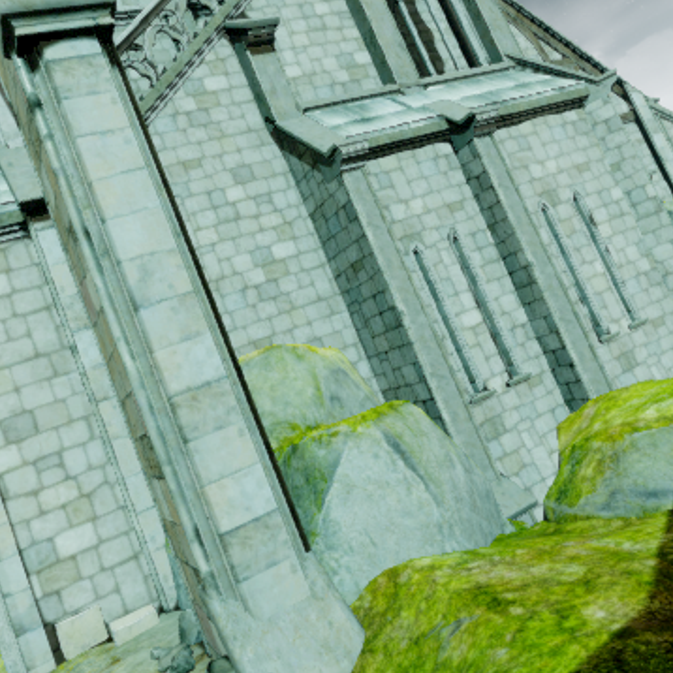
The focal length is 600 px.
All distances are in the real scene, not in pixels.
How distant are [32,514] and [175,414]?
4.42 metres

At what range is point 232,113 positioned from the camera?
458 inches

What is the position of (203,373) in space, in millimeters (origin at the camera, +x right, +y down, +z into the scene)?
(-1045, 279, 4544)

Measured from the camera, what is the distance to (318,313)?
454 inches

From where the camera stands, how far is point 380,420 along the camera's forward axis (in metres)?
5.81

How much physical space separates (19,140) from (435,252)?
7547 millimetres

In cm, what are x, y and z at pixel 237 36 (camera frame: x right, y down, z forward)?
(-202, -600, 1169)

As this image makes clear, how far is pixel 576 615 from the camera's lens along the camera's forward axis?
11.7 feet

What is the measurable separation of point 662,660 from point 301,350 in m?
4.54

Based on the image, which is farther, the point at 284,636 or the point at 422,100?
the point at 422,100

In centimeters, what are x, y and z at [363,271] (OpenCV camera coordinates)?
(40, -117, 1085)

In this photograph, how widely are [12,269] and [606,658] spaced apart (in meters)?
7.94

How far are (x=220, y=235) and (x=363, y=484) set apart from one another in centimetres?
681

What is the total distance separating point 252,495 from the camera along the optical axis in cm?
452

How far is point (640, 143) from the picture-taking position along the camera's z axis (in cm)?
2204

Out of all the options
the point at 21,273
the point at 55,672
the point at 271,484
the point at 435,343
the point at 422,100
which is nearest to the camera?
the point at 271,484

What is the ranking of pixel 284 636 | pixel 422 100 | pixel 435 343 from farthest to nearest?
pixel 422 100 > pixel 435 343 > pixel 284 636

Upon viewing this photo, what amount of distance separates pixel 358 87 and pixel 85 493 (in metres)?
10.0

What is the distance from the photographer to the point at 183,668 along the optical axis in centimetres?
558

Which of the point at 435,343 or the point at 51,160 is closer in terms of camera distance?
the point at 51,160

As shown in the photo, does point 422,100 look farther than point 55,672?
Yes

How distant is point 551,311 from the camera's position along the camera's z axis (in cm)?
1189

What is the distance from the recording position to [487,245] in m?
12.4
